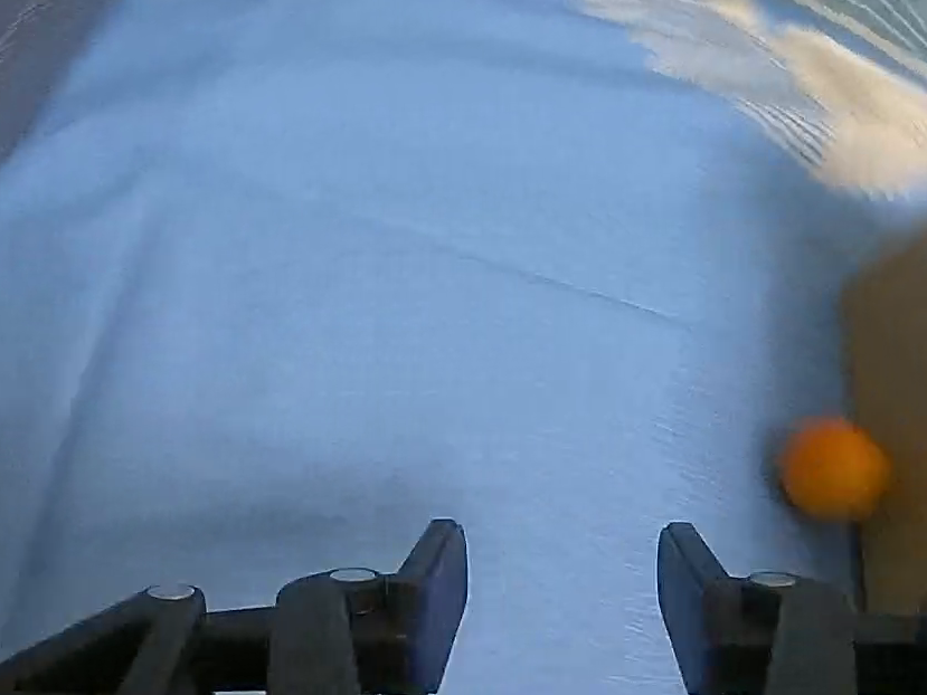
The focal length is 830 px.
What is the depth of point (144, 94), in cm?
27.1
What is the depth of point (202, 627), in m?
0.09
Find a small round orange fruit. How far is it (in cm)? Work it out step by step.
Pixel: (834, 473)
Endpoints: (808, 514), (860, 427)
Size in the image = sqrt((860 - 808)**2 + (514 - 427)**2) = 101 px
Actual size ~ 3.7 cm
Depth = focal length * actual size / size in the image = 830 * 3.7 / 101 = 30.4 cm
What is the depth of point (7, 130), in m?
0.22
